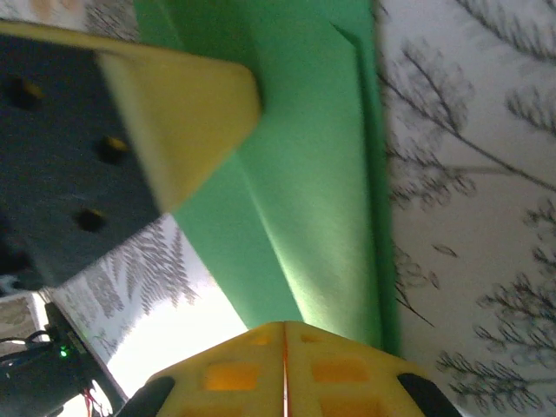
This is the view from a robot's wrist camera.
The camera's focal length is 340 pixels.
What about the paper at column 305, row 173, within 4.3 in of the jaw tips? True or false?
true
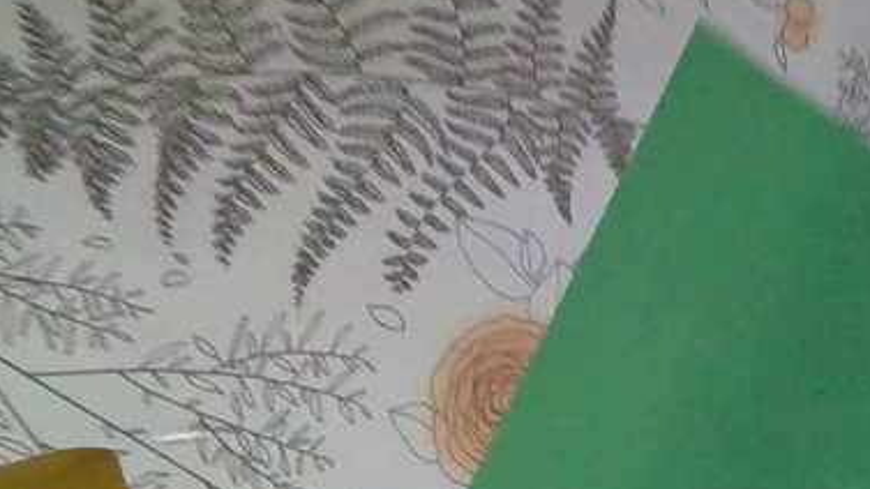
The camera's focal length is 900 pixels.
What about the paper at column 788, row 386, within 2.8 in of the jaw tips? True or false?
false
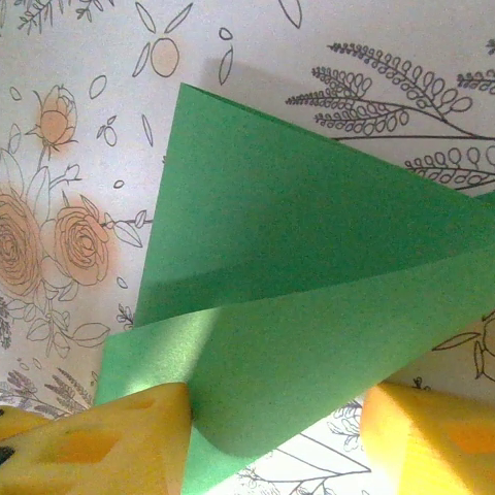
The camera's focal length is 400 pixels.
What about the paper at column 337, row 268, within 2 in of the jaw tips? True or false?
true
